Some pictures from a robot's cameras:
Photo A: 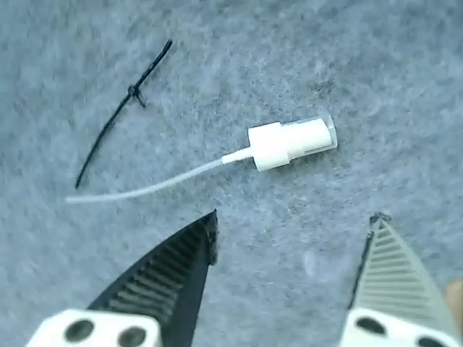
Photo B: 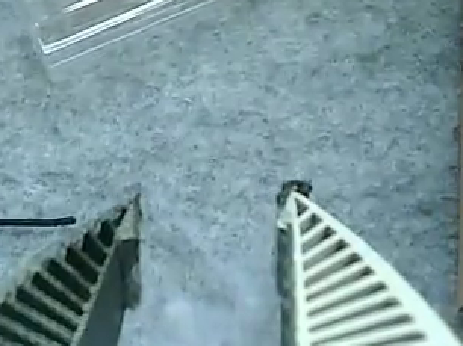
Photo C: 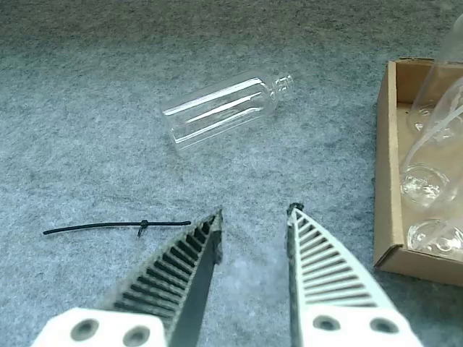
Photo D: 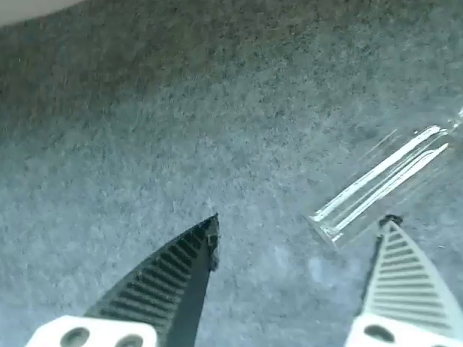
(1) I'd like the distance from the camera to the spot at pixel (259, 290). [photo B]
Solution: 8.7 inches
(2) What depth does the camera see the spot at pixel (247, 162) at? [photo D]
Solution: 9.6 inches
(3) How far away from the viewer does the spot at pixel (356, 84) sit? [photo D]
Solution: 8.8 inches
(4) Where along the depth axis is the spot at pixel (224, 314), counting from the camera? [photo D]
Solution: 9.2 inches
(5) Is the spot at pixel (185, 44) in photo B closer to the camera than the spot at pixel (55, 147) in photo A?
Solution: no
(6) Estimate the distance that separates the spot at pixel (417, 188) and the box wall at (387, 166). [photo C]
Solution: 1.6 inches
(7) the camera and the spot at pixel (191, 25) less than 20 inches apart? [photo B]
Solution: yes
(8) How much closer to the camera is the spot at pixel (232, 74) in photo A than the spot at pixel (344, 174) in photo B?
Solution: 2.8 inches
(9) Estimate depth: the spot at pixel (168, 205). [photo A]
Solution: 8.1 inches
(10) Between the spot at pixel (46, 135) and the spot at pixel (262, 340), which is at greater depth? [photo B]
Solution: the spot at pixel (46, 135)
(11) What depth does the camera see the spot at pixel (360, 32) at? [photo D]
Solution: 9.0 inches
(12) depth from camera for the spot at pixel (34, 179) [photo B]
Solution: 9.4 inches
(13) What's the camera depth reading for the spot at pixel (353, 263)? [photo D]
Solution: 8.2 inches
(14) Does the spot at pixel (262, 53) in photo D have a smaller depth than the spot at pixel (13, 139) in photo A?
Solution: no
